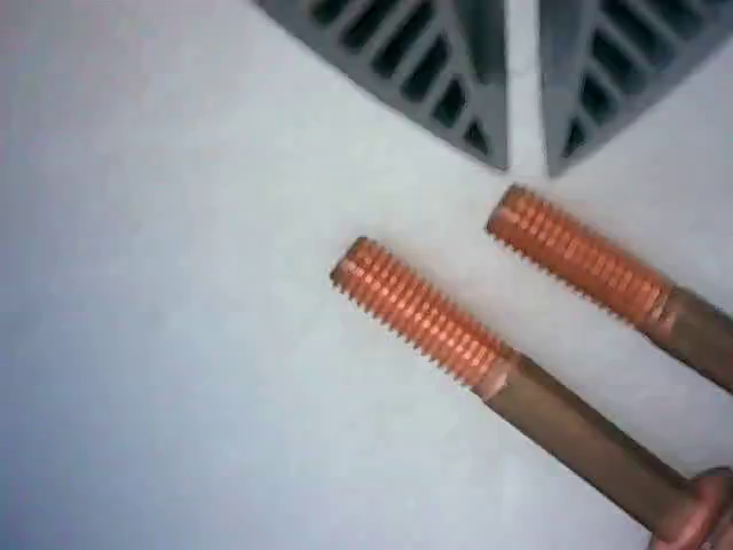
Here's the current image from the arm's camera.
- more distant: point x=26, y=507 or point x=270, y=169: Point x=270, y=169.
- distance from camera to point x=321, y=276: 0.171m.
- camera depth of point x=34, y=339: 0.159m.
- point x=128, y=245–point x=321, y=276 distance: 0.063m.
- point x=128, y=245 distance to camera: 0.169m.
